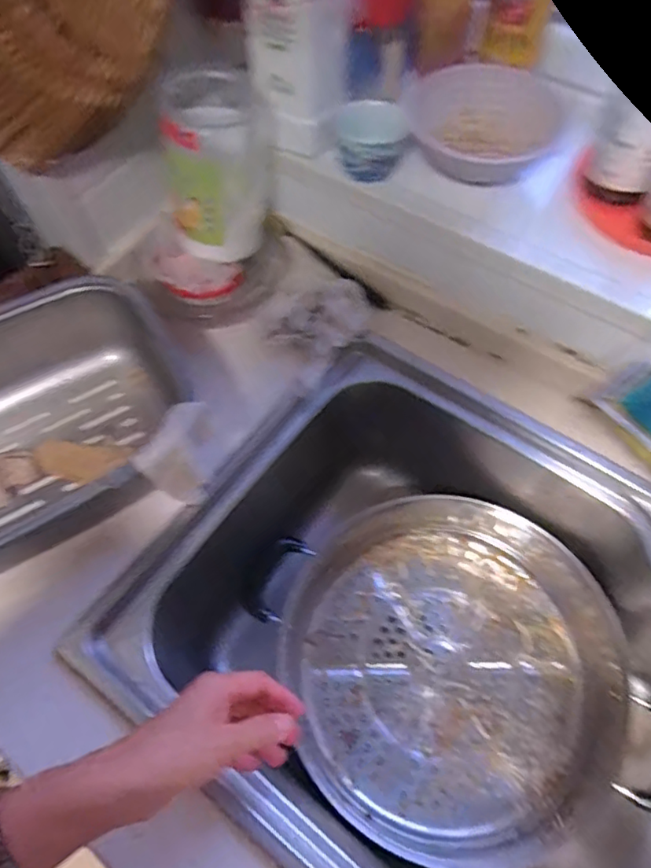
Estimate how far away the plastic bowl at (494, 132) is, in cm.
59.0
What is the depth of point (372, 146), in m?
0.56
